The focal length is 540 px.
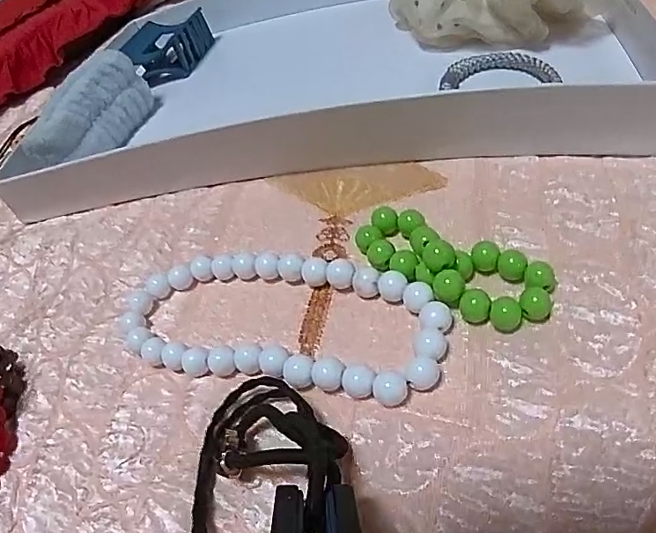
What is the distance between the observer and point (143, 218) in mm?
236

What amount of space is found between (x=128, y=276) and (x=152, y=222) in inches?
1.21

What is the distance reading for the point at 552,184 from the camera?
0.610 feet

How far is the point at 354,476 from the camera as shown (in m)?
0.132

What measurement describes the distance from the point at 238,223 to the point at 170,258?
31mm

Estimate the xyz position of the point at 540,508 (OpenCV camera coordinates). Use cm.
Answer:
(5.2, 5.5, 11.3)

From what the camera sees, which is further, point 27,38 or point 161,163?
point 27,38

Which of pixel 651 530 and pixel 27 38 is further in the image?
pixel 27 38

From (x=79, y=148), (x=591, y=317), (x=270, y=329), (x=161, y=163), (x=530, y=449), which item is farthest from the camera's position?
(x=79, y=148)

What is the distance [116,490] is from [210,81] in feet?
0.834

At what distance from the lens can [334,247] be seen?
0.632 feet

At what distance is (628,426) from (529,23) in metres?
0.202

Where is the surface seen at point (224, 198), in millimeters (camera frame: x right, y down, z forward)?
(-44, -30, 230)

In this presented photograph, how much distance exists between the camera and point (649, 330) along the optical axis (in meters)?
0.136

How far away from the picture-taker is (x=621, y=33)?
244 millimetres

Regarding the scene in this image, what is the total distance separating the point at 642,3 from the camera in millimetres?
210

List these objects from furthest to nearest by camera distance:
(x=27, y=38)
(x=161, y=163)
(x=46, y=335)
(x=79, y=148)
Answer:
1. (x=27, y=38)
2. (x=79, y=148)
3. (x=161, y=163)
4. (x=46, y=335)

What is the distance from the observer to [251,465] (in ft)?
0.443

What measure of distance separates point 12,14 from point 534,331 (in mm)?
547

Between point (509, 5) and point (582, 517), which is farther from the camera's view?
point (509, 5)

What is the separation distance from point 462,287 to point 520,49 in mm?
166

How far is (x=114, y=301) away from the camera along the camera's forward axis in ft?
0.673

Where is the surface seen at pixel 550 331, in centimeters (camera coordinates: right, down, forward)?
(6.4, 1.7, 14.6)
